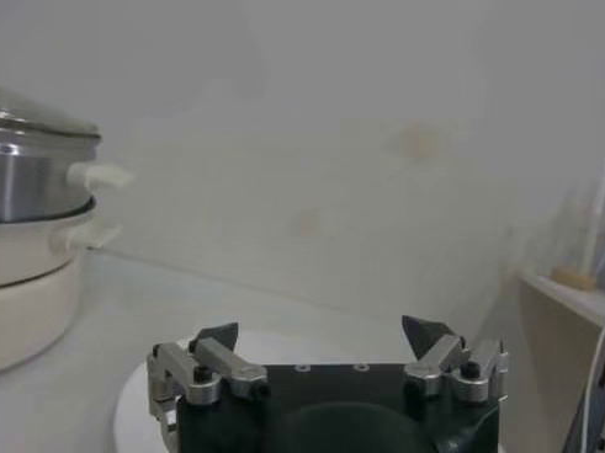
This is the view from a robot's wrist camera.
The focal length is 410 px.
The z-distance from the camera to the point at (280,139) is 685 millimetres.
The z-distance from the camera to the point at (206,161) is 690 millimetres.
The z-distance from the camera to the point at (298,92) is 671 millimetres.
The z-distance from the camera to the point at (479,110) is 687 millimetres.
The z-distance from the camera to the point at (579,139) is 703 millimetres.
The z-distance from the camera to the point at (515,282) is 754 millimetres.
